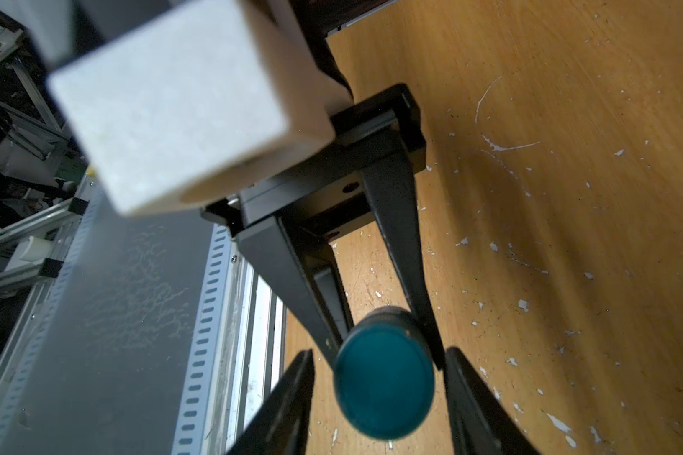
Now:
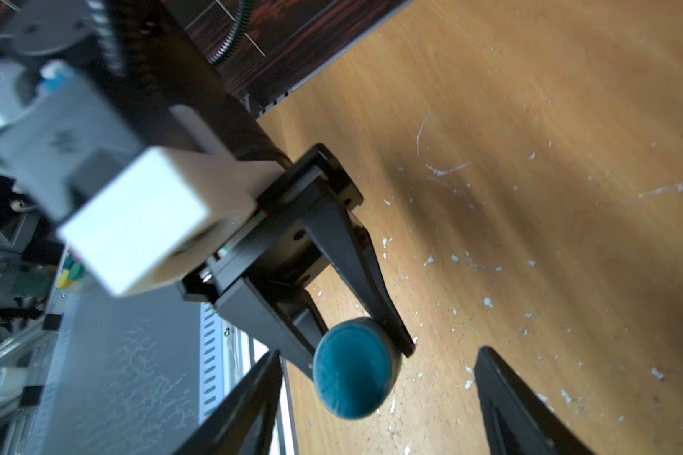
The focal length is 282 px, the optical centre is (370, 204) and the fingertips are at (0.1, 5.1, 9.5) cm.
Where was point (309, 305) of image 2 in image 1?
[332, 265]
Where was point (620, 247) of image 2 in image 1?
out of view
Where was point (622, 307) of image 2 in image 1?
out of view
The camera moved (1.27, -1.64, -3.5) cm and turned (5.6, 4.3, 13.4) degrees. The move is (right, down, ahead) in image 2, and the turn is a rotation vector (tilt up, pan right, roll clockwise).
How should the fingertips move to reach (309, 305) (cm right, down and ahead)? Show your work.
Match in image 1: (332, 265)
Lens distortion: small, but non-square pixels can throw off triangulation
Estimated depth ~ 17.1 cm
Right of the camera ~ -3.7 cm
Down from the camera ~ 5.8 cm
Offset = (right, down, depth) - fingertips = (-3.7, 5.8, 17.1) - (0.1, 5.1, 9.5) = (-3.8, 0.7, 7.6) cm
Between the fingers? no
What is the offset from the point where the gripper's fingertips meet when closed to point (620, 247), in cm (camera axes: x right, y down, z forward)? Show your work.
Match in image 1: out of view, so can't triangulate
Estimated depth ~ 23.7 cm
Right of the camera ~ 21.0 cm
Down from the camera ~ 3.4 cm
Offset = (right, down, depth) - fingertips = (21.0, 3.4, 23.7) - (0.1, 5.1, 9.5) = (20.9, -1.7, 14.2) cm
Between the fingers? no
